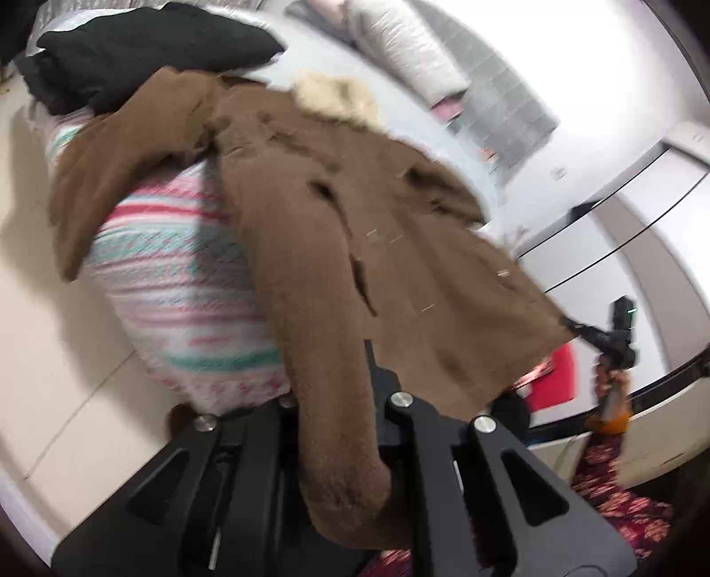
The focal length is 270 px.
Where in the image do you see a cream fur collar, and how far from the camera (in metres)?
(332, 95), 0.461 metres

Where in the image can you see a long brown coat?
(377, 249)

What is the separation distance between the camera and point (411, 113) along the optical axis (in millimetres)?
964

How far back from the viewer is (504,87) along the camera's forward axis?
4.139ft

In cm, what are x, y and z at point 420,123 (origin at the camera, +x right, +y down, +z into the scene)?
(30.3, -64.5, 95.3)

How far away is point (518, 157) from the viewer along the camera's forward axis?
1503 mm

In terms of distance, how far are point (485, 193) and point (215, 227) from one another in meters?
1.041

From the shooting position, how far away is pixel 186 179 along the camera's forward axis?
0.693ft

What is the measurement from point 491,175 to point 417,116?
0.547 metres

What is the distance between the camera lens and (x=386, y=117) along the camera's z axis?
2.462 ft

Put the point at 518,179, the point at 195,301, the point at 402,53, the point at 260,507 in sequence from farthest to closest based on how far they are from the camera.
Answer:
the point at 518,179, the point at 402,53, the point at 195,301, the point at 260,507

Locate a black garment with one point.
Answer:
[145,49]

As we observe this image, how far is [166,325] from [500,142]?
205.2cm

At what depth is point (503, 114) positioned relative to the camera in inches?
54.04

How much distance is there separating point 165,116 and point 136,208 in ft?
0.369

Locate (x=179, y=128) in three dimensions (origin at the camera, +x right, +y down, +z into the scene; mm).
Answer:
(-173, -159, 212)

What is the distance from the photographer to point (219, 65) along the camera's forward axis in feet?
1.175

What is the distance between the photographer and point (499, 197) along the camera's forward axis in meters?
1.090

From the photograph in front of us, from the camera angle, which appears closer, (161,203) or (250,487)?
(250,487)

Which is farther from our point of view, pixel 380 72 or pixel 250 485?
pixel 380 72
